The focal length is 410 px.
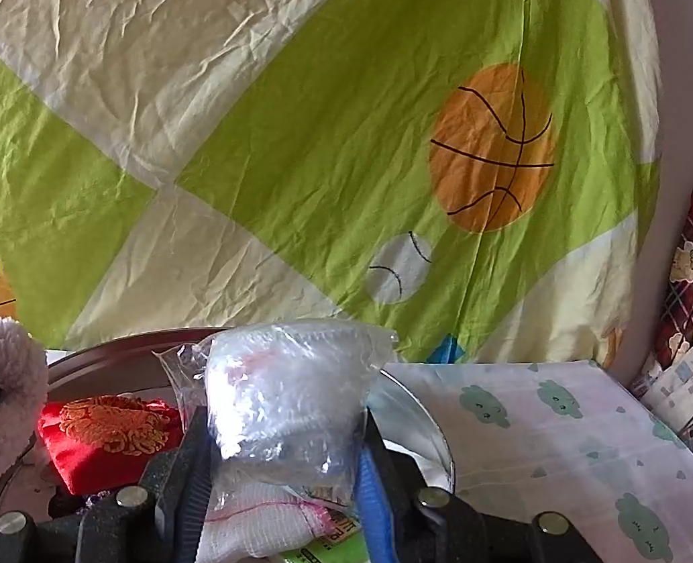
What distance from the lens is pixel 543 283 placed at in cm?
40.7

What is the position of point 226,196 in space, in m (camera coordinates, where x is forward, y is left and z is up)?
(0.341, 0.102, 0.074)

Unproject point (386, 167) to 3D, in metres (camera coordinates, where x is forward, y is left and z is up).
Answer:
(0.357, -0.038, 0.101)

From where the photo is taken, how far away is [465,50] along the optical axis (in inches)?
12.83

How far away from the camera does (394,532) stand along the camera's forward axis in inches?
2.68

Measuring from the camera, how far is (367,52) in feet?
1.03

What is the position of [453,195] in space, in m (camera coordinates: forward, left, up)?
(0.365, -0.099, 0.079)

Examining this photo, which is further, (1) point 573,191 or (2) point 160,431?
(1) point 573,191

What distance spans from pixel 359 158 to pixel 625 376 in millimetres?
488

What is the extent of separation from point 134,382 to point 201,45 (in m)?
0.28

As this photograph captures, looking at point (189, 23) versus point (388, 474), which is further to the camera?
point (189, 23)

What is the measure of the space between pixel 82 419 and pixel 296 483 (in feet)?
0.49

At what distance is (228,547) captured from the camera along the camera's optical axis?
5.95 inches

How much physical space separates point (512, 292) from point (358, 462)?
354mm

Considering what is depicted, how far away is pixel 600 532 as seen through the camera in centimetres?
20.6

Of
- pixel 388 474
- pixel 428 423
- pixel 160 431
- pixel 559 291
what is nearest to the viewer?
pixel 388 474

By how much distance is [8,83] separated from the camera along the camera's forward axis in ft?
0.79

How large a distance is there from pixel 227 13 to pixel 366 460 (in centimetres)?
33.0

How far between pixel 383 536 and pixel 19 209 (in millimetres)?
389

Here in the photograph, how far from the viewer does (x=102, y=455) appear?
0.16 m

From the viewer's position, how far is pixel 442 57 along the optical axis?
328 millimetres

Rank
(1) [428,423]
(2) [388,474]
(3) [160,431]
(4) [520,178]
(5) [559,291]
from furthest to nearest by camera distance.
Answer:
(5) [559,291] > (4) [520,178] > (1) [428,423] > (3) [160,431] > (2) [388,474]
